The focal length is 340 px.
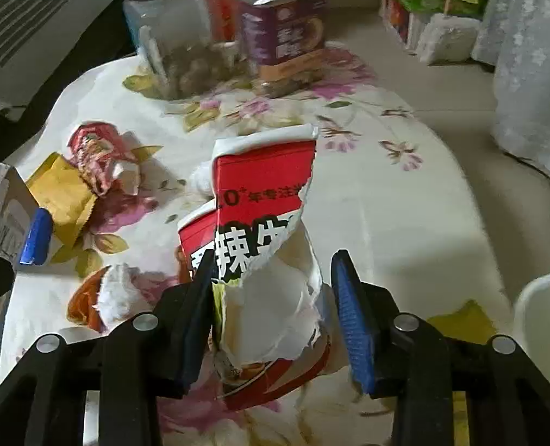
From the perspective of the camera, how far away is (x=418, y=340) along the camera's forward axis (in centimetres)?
7.1

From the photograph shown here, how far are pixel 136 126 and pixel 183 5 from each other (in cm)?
14.9

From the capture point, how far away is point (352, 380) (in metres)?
0.209

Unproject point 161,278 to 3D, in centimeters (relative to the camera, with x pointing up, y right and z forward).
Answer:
(-4.7, -9.2, 26.0)

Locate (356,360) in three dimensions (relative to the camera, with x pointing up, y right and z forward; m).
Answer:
(-0.037, 0.021, 0.081)

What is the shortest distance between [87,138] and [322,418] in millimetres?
316

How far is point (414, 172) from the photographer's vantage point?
0.297 metres

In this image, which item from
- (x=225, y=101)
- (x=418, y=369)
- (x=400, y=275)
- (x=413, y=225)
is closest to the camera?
(x=418, y=369)

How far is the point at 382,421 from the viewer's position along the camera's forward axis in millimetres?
190

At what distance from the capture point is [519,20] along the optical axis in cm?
50.5

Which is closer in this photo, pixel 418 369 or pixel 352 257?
pixel 418 369

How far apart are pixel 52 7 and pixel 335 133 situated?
74.5 cm

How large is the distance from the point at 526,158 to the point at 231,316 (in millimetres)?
752

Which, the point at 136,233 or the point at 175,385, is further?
the point at 136,233

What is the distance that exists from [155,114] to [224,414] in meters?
0.323

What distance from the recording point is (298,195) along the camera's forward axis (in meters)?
0.108

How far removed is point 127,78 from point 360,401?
471mm

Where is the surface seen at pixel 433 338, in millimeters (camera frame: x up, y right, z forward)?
(-29, 38, 71)

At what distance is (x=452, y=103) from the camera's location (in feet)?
2.369

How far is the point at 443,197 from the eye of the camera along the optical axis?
10.99 inches

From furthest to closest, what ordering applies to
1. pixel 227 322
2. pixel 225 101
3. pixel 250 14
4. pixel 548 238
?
pixel 548 238
pixel 225 101
pixel 250 14
pixel 227 322

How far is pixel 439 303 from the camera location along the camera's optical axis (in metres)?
0.229

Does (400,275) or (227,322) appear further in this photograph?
(400,275)
